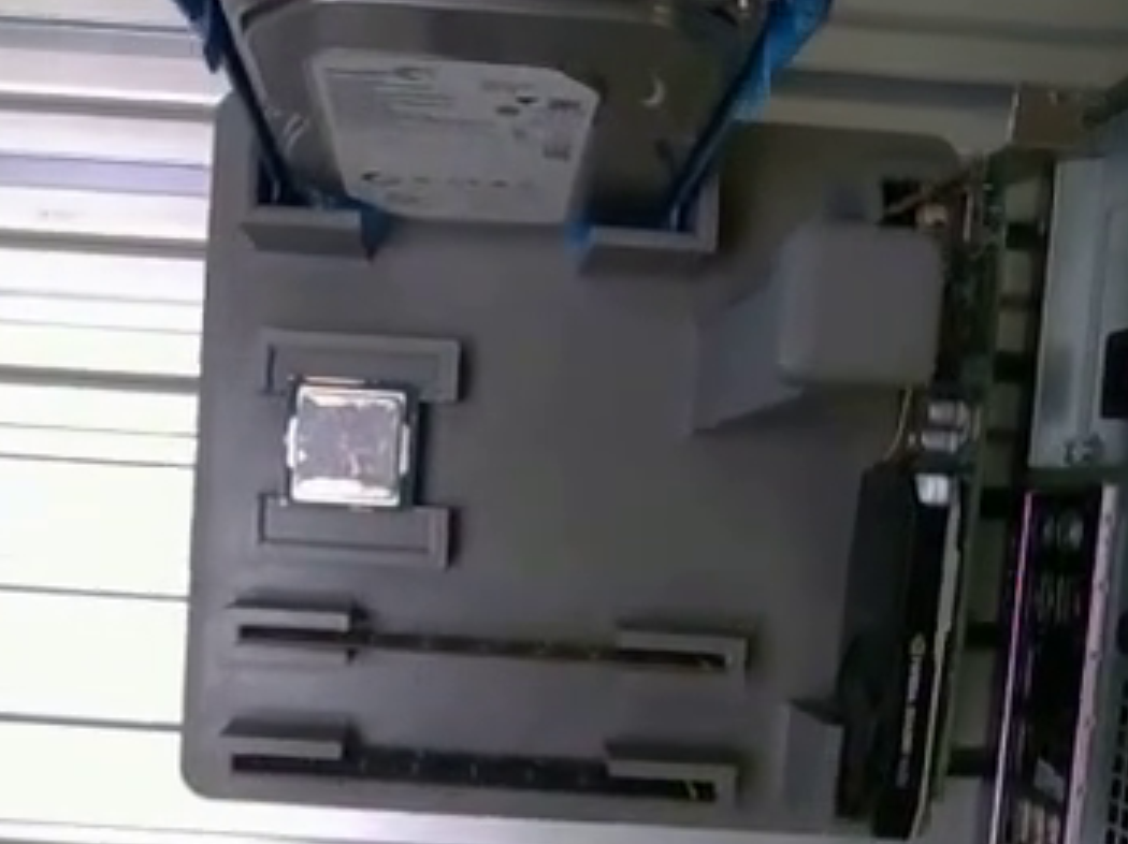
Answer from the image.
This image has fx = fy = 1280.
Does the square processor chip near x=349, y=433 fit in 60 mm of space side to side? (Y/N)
Y
